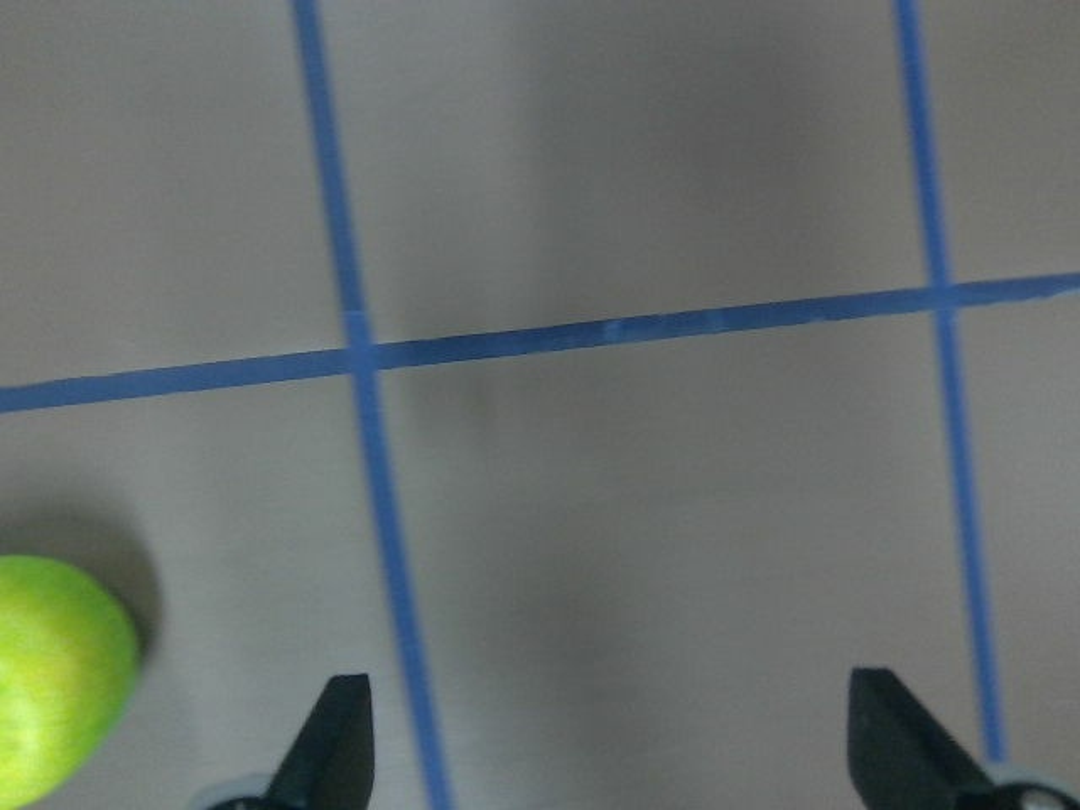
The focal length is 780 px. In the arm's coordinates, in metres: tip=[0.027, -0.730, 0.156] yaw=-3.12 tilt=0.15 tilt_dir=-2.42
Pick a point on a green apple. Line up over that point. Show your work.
Green apple: pixel (70, 642)
Going straight down, the gripper lands at: (535, 546)
Error right in the image ≈ -0.164 m
Error up in the image ≈ -0.020 m
Image right, in the arm's axes = (cos(yaw), sin(yaw)) = (cos(-3.12), sin(-3.12)) = (-1.000, -0.022)
Image up, in the arm's axes = (-sin(yaw), cos(yaw)) = (0.022, -1.000)
Move = error right × image right + error up × image up = -0.164 × (-1.000, -0.022) + (-0.020) × (0.022, -1.000) = (0.164, 0.024) m
New position = tip + move = (0.027, -0.730) + (0.164, 0.024) = (0.191, -0.706) m
Length of the move = √(0.164² + 0.024²) = 0.166 m
Lined up already (within 0.02 m)? 0.166 ≥ 0.02, so no
